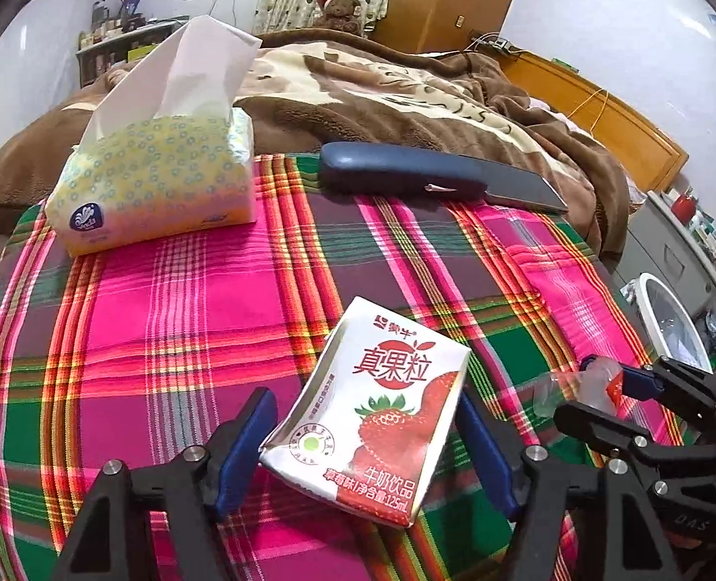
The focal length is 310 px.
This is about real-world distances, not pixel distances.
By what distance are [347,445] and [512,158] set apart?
2.121ft

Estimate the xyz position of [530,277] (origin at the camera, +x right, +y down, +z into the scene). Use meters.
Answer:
(0.131, -0.012, 0.207)

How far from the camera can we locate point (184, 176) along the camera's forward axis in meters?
0.138

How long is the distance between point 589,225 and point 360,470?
863 millimetres

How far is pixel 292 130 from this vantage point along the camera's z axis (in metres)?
0.346

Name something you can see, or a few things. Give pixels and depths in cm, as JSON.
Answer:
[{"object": "tissue pack", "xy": [156, 180], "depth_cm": 13.2}, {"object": "crushed strawberry milk carton", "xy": [370, 409], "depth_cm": 9.2}]

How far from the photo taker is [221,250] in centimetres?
16.2

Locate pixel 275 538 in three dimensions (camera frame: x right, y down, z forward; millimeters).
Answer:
(-31, 89, 81)

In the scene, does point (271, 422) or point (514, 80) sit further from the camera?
point (514, 80)

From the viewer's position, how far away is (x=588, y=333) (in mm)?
184

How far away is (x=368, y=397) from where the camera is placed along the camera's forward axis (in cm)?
9.5

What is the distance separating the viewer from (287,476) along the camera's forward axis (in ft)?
0.245

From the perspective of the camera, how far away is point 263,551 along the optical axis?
0.077 meters

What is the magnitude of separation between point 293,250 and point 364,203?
0.071 m

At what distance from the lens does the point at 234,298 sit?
5.69 inches

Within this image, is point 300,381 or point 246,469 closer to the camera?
point 246,469

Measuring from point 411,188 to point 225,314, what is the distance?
163mm

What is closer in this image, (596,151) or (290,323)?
(290,323)
